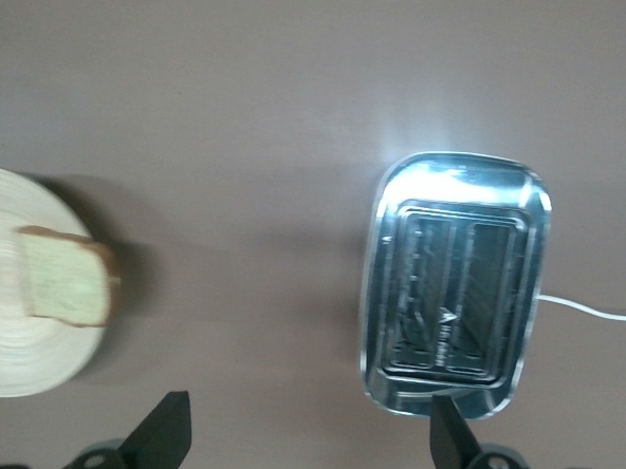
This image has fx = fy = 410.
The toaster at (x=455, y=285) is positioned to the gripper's right.
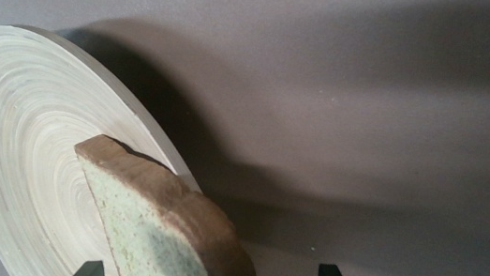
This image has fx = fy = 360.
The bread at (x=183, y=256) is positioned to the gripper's left.
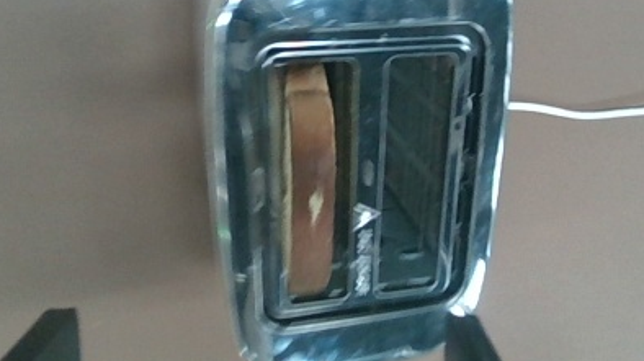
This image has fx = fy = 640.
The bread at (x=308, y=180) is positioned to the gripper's right.
